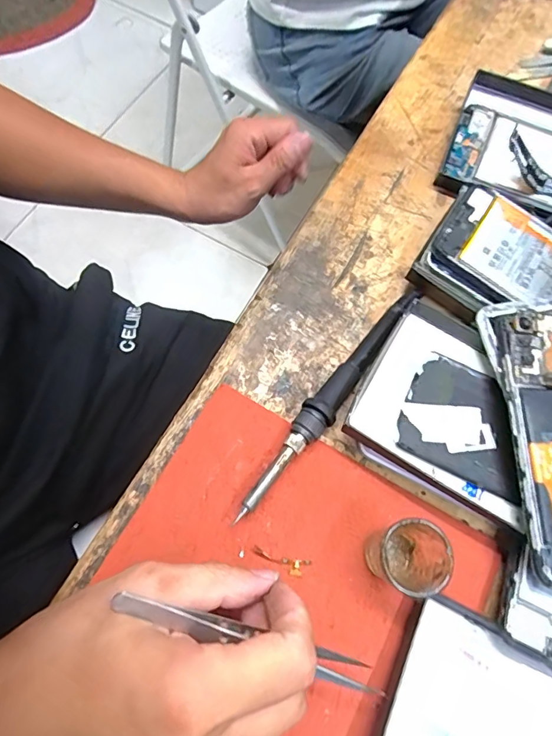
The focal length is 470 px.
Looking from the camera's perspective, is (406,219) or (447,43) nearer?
(406,219)

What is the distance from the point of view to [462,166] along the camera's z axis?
36.6cm

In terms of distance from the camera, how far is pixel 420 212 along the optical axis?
36.5cm

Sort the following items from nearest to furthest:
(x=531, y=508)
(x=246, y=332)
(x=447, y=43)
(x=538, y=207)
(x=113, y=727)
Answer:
1. (x=113, y=727)
2. (x=531, y=508)
3. (x=246, y=332)
4. (x=538, y=207)
5. (x=447, y=43)

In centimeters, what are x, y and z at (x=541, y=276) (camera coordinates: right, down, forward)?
(18.1, -6.2, 31.7)

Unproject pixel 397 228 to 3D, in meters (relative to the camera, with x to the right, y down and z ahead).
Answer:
(0.094, -0.108, 0.361)

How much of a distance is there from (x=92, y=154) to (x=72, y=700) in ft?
1.29

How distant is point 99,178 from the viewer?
1.339 ft

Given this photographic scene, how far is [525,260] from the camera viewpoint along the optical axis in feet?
1.04

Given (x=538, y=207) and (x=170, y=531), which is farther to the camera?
(x=538, y=207)

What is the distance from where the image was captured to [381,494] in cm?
28.4

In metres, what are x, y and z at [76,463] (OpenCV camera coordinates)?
(-0.185, 0.089, 0.432)

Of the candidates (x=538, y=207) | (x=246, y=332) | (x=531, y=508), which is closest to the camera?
(x=531, y=508)

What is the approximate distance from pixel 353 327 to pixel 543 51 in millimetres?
347

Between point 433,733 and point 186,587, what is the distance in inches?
5.87

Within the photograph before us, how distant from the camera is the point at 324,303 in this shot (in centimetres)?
33.2

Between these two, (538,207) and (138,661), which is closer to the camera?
(138,661)

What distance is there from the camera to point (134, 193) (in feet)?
1.36

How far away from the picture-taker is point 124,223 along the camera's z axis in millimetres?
1091

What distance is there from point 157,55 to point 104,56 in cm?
15.5

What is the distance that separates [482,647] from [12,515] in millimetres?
369

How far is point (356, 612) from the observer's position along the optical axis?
262mm

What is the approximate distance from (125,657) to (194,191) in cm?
35.2
